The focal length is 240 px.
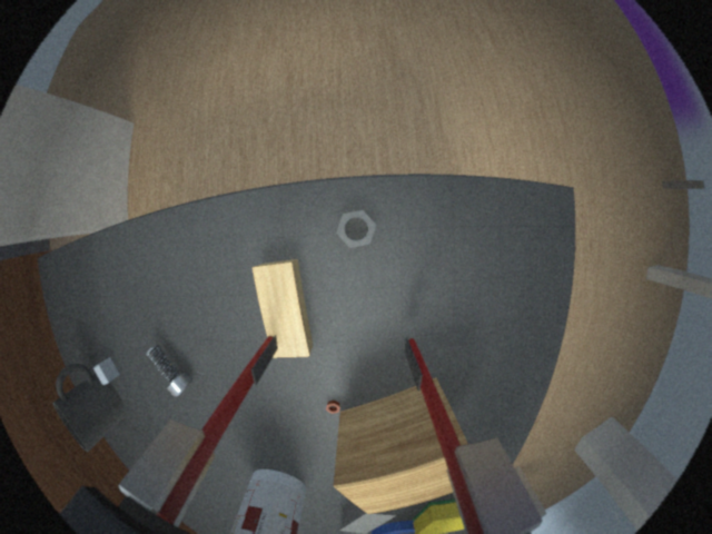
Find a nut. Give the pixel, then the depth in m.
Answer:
(333,408), 0.161 m

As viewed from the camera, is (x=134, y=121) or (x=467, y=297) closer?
(x=467, y=297)

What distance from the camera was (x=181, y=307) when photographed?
15.0 centimetres

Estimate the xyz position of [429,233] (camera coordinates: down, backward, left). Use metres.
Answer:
(-0.021, -0.140, -0.045)

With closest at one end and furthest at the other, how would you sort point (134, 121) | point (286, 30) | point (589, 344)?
point (286, 30), point (134, 121), point (589, 344)

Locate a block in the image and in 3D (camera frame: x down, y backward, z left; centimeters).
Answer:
(284, 307), at (2.4, -13.4, 4.2)

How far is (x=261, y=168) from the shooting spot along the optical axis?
838mm

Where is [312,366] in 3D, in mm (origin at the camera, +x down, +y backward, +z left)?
(69, -156, 31)

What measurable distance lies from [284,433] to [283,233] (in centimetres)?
17.0

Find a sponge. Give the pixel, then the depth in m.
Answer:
(438, 517), 0.166 m

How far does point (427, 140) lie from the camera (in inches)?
32.13

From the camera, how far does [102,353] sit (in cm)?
16.4

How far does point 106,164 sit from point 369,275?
1.456 metres

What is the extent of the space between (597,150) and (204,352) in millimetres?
1838

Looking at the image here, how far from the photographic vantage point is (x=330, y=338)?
15.2 centimetres

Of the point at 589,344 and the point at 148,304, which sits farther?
the point at 589,344

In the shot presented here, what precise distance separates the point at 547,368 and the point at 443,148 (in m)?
0.881

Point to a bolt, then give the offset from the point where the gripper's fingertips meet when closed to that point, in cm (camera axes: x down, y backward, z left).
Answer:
(167, 371), offset (4.1, -0.7, 14.7)

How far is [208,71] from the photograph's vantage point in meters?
0.744

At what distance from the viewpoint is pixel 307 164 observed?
837 mm

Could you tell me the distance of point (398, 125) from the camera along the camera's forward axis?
0.807m
